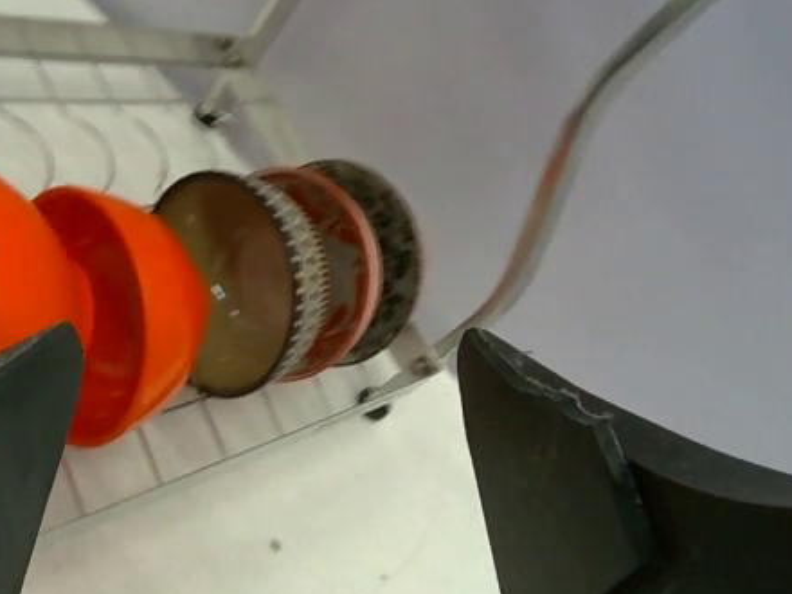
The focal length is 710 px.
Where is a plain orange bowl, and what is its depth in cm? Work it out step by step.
Position in the image: (150, 294)
Endpoints: (114, 198), (145, 417)
Span in pixels = sqrt((145 - 114)^2 + (417 - 198)^2) = 221 px
Actual span: about 8.9 cm
Distance from the camera = focal length * actual span / span in pixels = 710 * 8.9 / 221 = 28.6 cm
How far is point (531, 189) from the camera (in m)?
0.47
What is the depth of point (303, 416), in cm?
44.9
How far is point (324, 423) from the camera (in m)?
0.42
